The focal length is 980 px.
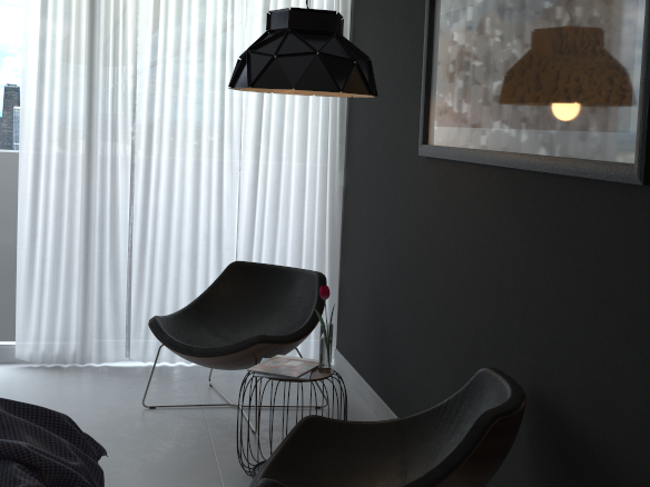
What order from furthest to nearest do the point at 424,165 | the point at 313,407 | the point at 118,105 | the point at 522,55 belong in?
the point at 118,105 > the point at 313,407 > the point at 424,165 > the point at 522,55

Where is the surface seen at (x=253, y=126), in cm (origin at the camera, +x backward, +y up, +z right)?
(-577, 69, -42)

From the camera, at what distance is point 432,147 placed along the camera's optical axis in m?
4.07

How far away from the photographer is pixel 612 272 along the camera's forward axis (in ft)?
8.51

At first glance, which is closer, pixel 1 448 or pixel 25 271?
pixel 1 448

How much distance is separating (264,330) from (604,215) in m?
2.77

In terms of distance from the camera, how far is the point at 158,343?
5.77 m

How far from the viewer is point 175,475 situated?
404cm

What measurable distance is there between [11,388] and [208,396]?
1016 mm

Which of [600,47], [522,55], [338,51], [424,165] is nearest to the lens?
[600,47]

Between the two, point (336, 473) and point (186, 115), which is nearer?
point (336, 473)

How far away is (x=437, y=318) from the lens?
4059 mm

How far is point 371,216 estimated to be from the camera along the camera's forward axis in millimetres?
5219

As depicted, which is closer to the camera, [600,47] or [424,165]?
[600,47]

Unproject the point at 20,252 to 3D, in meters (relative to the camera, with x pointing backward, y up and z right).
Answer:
(-5.59, -0.05, -1.70)

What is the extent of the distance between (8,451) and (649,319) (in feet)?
5.26

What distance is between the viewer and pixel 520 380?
320 cm

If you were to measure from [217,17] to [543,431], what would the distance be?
11.4ft

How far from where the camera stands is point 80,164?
18.5ft

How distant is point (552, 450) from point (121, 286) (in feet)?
11.0

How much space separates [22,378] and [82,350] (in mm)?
395

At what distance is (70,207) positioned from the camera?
560 cm

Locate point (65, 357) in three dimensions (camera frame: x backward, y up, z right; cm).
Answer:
(-568, -65, -147)
